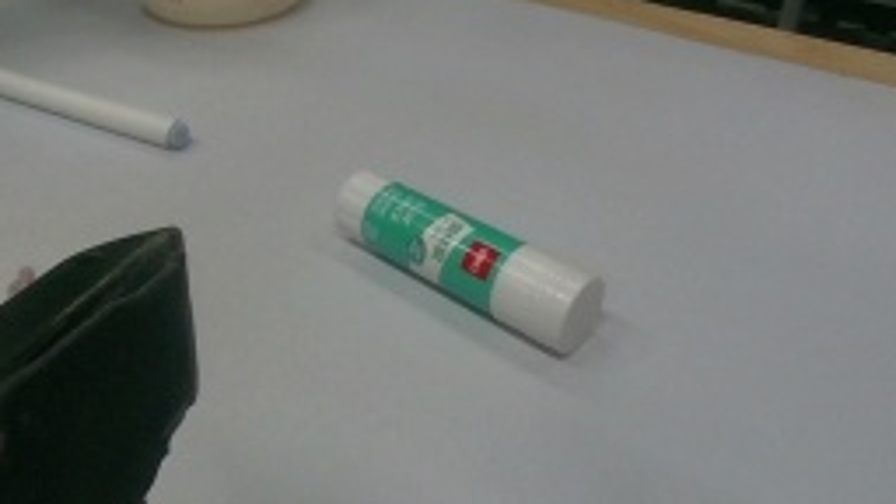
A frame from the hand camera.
estimated depth of the glue stick: 231 millimetres
the glue stick physical width: 23 millimetres
